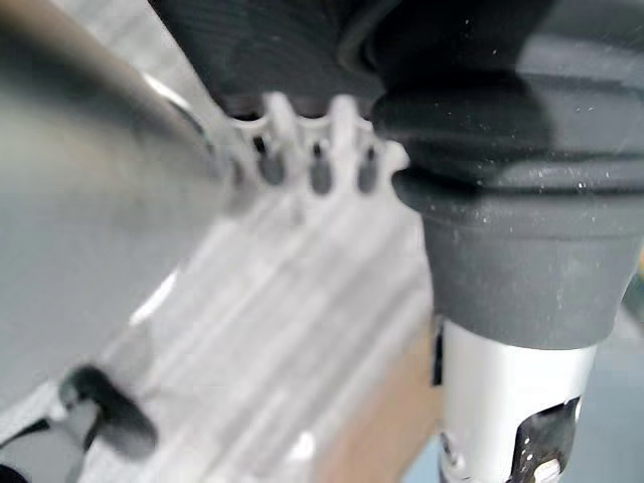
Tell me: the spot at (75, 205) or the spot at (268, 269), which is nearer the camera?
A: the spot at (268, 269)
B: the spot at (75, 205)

B

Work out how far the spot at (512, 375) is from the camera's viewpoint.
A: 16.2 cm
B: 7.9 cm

B

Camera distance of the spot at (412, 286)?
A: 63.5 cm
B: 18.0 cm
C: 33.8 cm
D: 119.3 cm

A

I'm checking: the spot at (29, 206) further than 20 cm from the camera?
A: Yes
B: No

B

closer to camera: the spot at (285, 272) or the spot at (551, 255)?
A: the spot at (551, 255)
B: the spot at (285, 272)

A

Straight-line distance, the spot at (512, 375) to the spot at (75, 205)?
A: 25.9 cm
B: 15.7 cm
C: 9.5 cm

B

